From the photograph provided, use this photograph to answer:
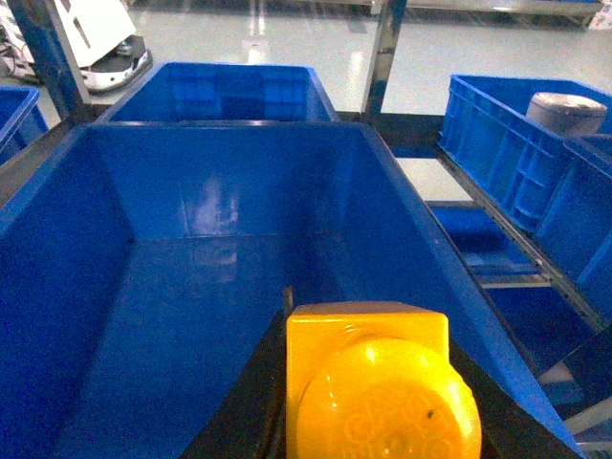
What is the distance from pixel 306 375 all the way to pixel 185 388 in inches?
14.48

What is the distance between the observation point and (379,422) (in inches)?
2.31

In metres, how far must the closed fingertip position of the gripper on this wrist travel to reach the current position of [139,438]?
0.34

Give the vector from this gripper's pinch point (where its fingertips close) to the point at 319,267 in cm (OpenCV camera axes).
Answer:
(-0.1, 1.9, 43.4)

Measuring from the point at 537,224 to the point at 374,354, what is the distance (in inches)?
26.21

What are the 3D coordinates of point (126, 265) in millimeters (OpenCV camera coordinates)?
(-253, 39, 521)

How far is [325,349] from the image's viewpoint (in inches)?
2.79

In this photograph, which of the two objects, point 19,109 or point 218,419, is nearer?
point 218,419

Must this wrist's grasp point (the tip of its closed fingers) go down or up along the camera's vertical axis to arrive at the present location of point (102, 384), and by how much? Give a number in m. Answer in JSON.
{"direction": "down", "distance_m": 0.126}

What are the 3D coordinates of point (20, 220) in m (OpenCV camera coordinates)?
(-0.242, -0.014, 0.318)

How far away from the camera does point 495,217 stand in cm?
74.5

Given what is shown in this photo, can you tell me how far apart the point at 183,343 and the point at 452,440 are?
41.6 centimetres

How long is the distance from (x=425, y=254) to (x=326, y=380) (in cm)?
26.9

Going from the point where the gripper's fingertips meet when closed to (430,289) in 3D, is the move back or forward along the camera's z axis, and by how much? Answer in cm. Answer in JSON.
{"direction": "forward", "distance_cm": 20.4}

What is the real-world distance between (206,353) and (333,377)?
395 mm

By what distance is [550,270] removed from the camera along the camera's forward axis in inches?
23.72

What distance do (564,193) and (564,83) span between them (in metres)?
0.53

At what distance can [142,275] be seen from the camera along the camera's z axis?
509 mm

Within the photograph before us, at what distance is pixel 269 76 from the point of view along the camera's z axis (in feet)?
2.83

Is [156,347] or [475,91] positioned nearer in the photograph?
[156,347]

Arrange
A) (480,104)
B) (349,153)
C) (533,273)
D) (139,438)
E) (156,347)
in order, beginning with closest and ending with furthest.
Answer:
(139,438) → (156,347) → (349,153) → (533,273) → (480,104)

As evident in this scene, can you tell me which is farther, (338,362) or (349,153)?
(349,153)

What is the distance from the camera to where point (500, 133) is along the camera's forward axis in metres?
0.72

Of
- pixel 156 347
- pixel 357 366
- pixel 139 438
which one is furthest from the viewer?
pixel 156 347

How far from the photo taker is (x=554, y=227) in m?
0.59

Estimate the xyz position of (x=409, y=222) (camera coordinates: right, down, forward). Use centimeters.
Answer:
(8.6, -1.3, 34.8)

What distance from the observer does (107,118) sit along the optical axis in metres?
0.54
